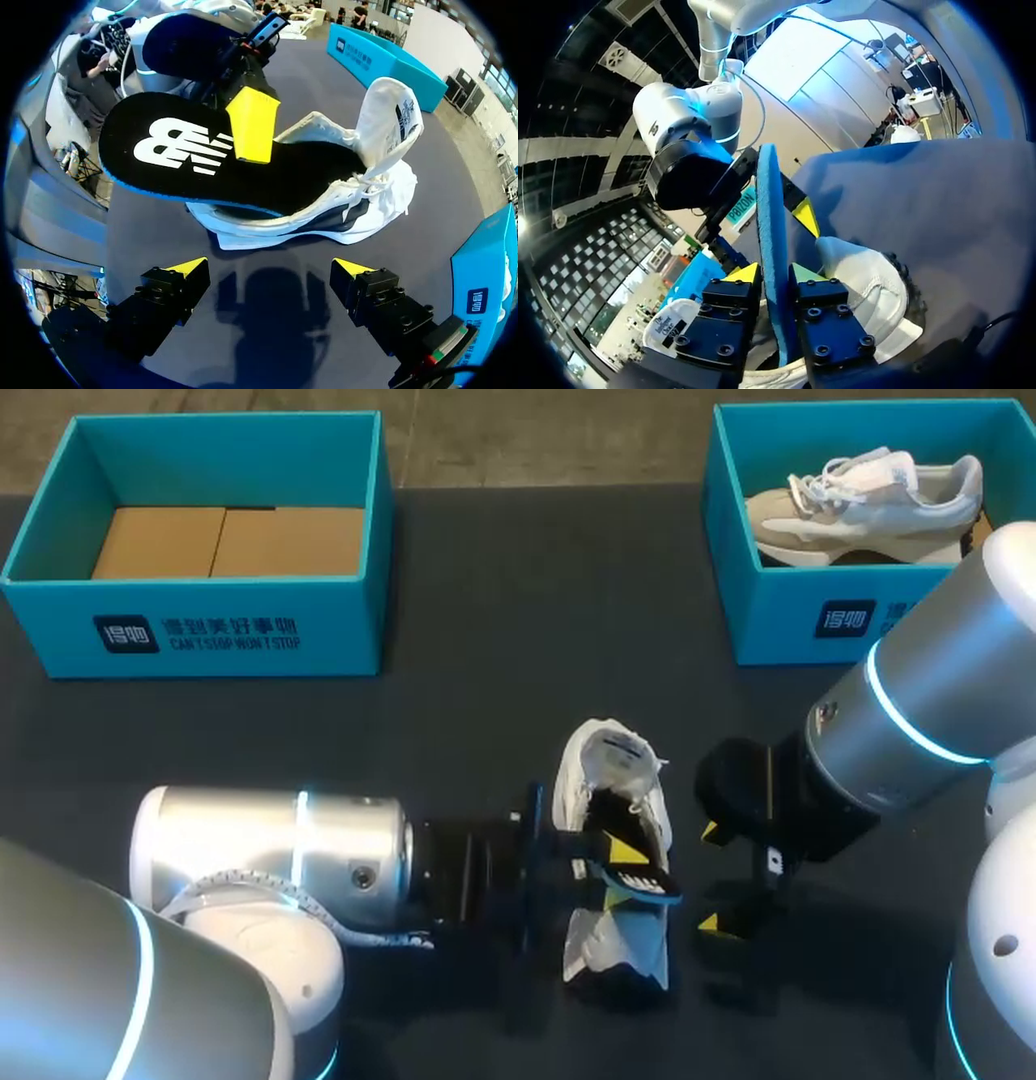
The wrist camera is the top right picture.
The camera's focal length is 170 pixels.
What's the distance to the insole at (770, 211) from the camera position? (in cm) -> 8.3 cm.
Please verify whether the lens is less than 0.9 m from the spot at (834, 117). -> No.
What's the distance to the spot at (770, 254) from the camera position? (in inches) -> 3.2 in.
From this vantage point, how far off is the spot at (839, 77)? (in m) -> 1.788 m.
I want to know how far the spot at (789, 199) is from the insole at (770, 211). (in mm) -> 80 mm.
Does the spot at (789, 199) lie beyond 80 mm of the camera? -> Yes.
